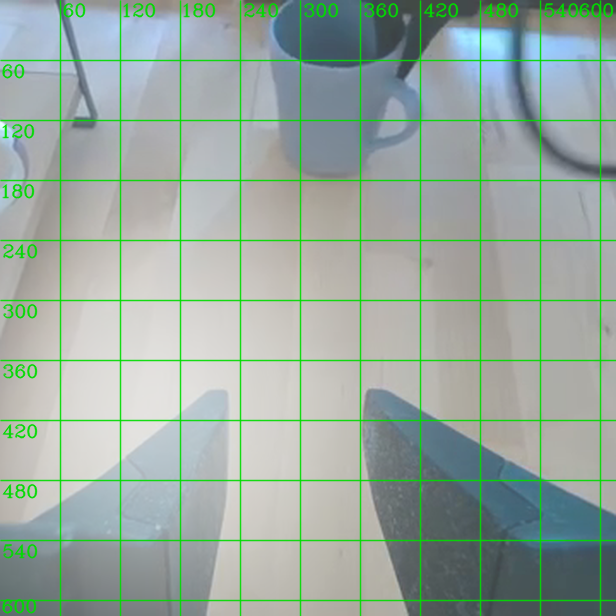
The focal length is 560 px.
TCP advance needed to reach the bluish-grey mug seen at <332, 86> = 11.2 inches
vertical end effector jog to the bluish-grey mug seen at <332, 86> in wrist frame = 2.8 inches up
